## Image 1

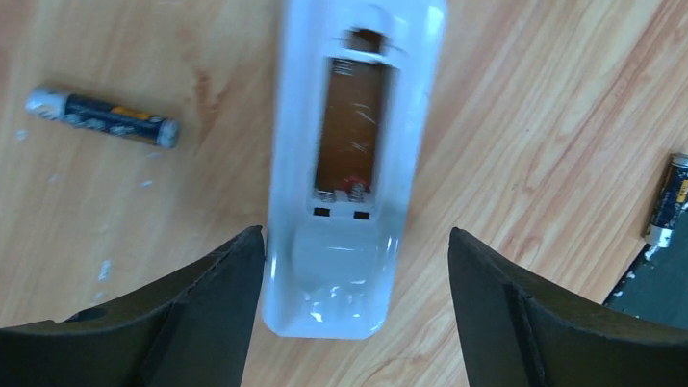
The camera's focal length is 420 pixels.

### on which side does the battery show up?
Left

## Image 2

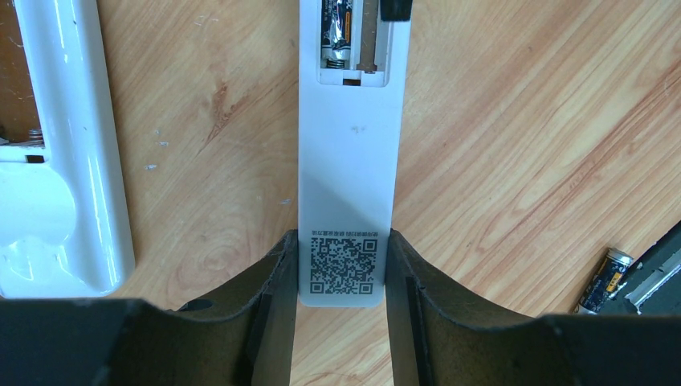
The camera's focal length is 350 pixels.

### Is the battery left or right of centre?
Right

